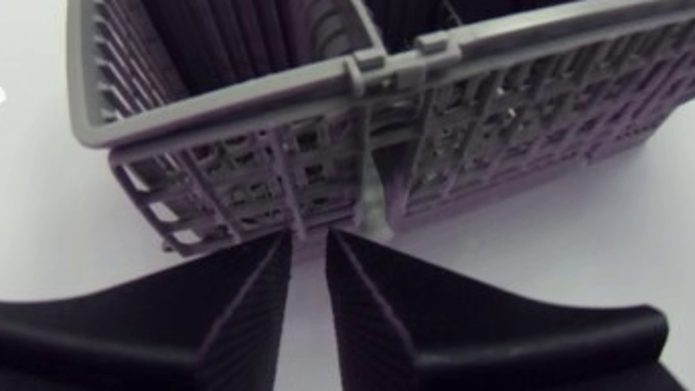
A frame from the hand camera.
* **the surface at (479, 385) vs the surface at (627, 88) farther:** The surface at (627, 88)
* **farthest of the surface at (653, 177) and the surface at (653, 333):** The surface at (653, 177)
* **sensor-to-surface at (211, 9) distance:** 15.2 cm
* **depth reading for the surface at (377, 67):** 8.8 cm
* **the surface at (7, 108) observed depth:** 21.5 cm
